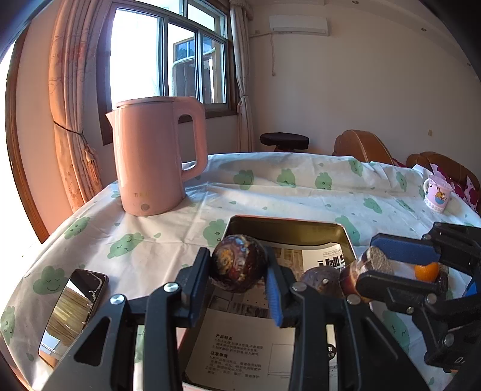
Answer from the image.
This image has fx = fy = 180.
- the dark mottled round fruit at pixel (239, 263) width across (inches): 1.3
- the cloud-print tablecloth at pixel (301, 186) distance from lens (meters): 0.388
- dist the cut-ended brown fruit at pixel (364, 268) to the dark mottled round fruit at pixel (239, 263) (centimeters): 7.6
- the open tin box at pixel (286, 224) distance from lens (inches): 9.0
